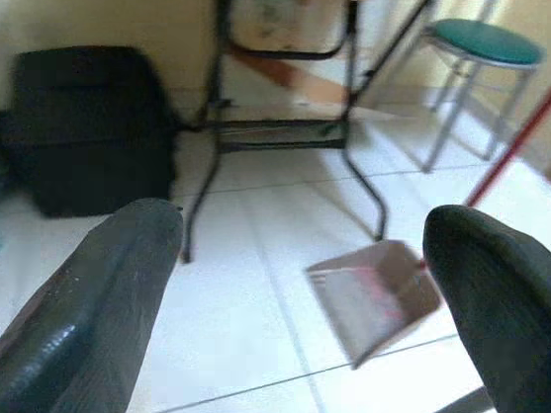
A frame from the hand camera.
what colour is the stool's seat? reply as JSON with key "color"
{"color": "green"}
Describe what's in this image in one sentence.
A blurry view of a tiled floor with a dustpan, a folding metal frame, a stool and a dark boxy item, seen between two dark gripper fingers.
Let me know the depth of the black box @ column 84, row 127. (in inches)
35.8 inches.
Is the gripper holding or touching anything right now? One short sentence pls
No, the gripper is open and empty.
